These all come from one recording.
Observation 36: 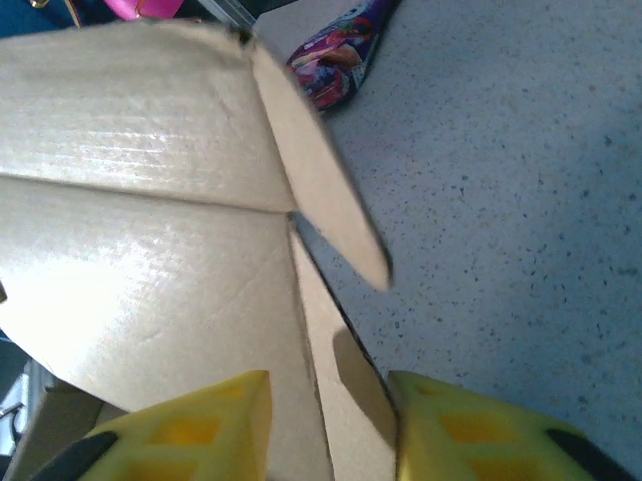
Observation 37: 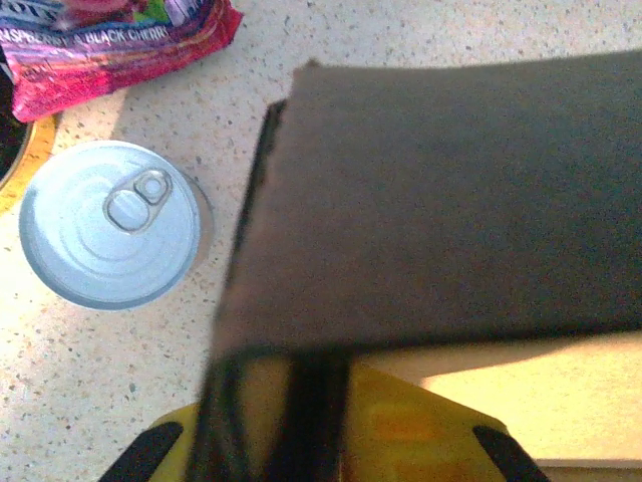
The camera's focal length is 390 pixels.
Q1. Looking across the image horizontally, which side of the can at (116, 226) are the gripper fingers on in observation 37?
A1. right

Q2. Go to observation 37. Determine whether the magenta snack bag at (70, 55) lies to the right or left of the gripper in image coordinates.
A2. left

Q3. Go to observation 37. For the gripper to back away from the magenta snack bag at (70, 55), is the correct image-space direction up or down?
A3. down

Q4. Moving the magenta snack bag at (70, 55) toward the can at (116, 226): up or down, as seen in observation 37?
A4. down

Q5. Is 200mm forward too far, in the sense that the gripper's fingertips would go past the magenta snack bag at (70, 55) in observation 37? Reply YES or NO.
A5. YES

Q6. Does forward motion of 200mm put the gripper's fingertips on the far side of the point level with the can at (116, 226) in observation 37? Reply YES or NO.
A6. YES

